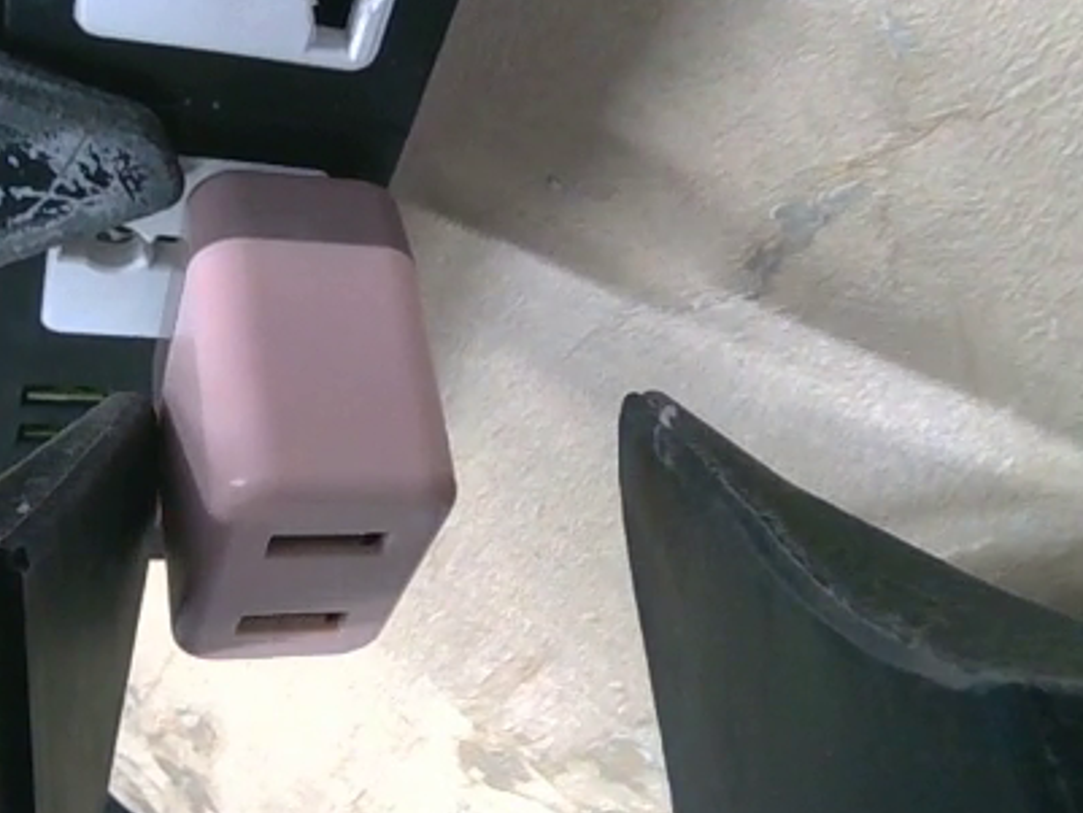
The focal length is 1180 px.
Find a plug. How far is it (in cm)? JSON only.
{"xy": [306, 514], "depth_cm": 11.9}
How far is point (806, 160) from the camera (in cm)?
15.7
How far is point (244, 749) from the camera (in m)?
0.277
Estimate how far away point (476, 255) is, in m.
0.191
